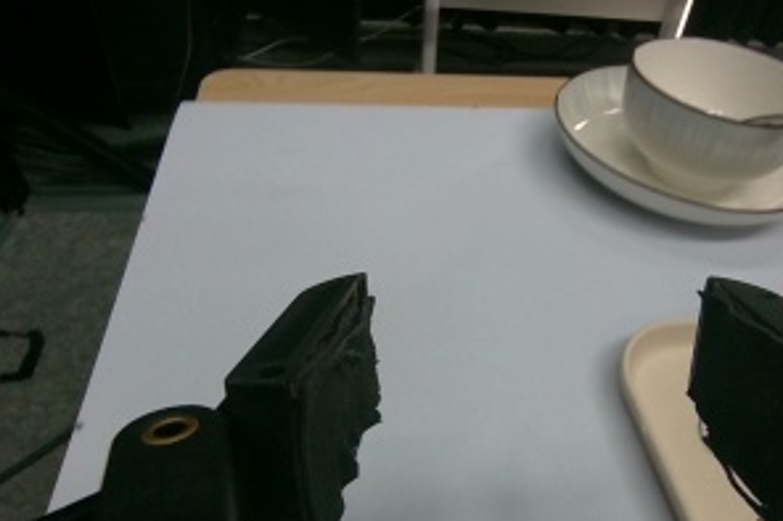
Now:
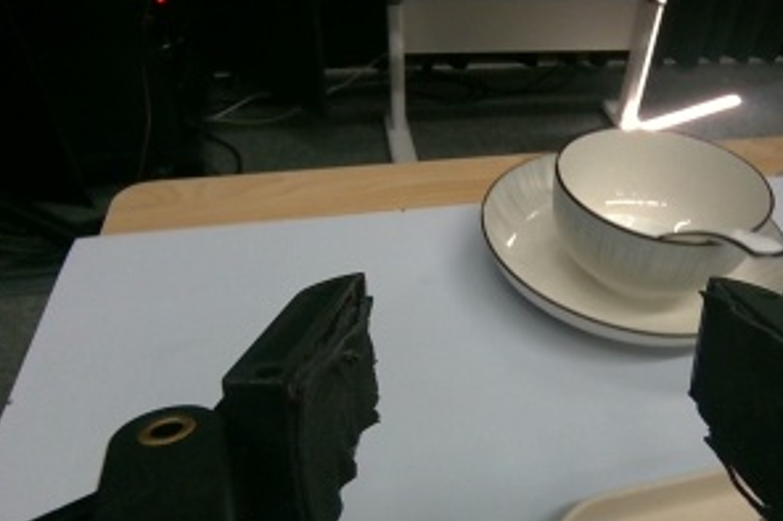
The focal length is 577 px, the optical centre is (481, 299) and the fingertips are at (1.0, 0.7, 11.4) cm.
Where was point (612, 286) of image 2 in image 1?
[672, 175]
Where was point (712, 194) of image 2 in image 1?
[770, 100]
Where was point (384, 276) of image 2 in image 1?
[462, 158]
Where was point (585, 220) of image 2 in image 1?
[659, 107]
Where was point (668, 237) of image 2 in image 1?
[736, 119]
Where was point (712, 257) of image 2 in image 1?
[774, 140]
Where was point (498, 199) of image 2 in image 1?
[568, 99]
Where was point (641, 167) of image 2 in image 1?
[709, 71]
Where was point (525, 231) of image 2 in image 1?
[593, 126]
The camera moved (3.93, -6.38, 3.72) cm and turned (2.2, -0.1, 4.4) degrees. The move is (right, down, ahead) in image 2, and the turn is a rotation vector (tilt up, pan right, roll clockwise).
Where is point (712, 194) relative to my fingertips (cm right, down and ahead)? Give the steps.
Match in image 1: (770, 100)
Lens distortion: small
Without the rotation = (770, 100) rotated by (-2.2, 0.1, -4.4) degrees = (752, 103)
Disparity in y = 103 - 194 = -91 px
Pixels from centre = 103 - 299 = -196 px
Depth = (focal length * move down - pixels from centre * move ahead) / disparity = (577 * (-6.38) - (-196) * 3.72) / (-91) = (-3681.26 - (-729.12)) / (-91) = -2952.14 / (-91) = 32.4 cm
Right of the camera ~ 13.1 cm
Down from the camera ~ -6.0 cm
Offset = (right, down, depth) - fingertips = (13.1, -6.0, 32.4) - (1.0, 0.7, 11.4) = (12.1, -6.7, 21.0) cm
Would closing now pinch that exact spot? no
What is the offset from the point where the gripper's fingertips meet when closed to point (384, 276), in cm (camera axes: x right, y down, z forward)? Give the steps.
Match in image 1: (462, 158)
Lens distortion: small
Without the rotation = (462, 158) rotated by (-2.2, 0.1, -4.4) degrees = (453, 183)
Disparity in y = 183 - 276 = -93 px
Pixels from centre = 183 - 299 = -116 px
Depth = (focal length * move down - pixels from centre * move ahead) / disparity = (577 * (-6.38) - (-116) * 3.72) / (-93) = (-3681.26 - (-431.52)) / (-93) = -3249.74 / (-93) = 34.9 cm
Right of the camera = (x - centre x) * depth / focal length = (384 - 481) * 34.9 / 577 = -5.9 cm
Down from the camera = (y - centre y) * depth / focal length = (276 - 299) * 34.9 / 577 = -1.4 cm
Offset = (right, down, depth) - fingertips = (-5.9, -1.4, 34.9) - (1.0, 0.7, 11.4) = (-6.9, -2.1, 23.5) cm
Would closing now pinch that exact spot? no
